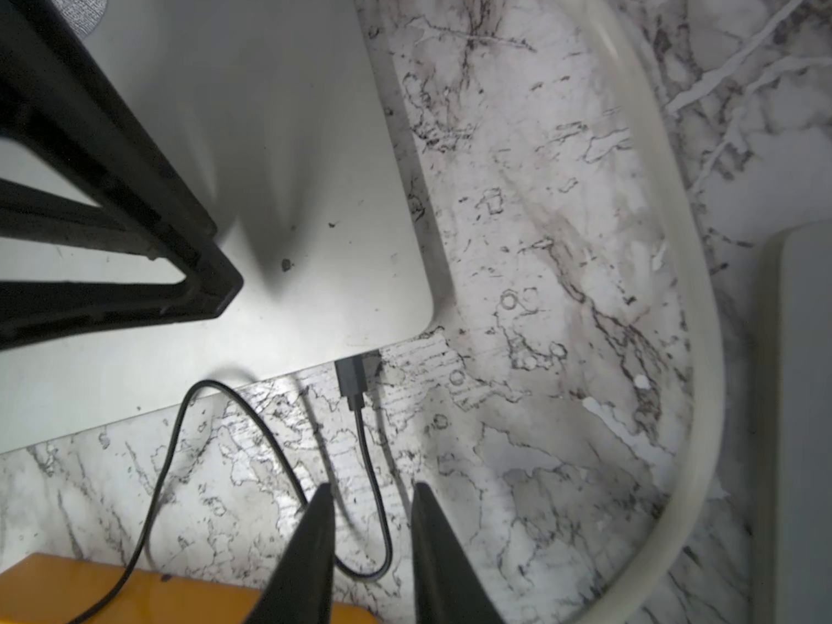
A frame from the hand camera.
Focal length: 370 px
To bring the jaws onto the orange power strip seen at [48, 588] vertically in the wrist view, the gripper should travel 65 millimetres down.
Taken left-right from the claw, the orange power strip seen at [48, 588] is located 124 millimetres left.
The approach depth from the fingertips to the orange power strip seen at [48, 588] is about 15 millimetres.
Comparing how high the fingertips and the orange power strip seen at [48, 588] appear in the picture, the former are higher.
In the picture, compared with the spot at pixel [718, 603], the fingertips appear higher.
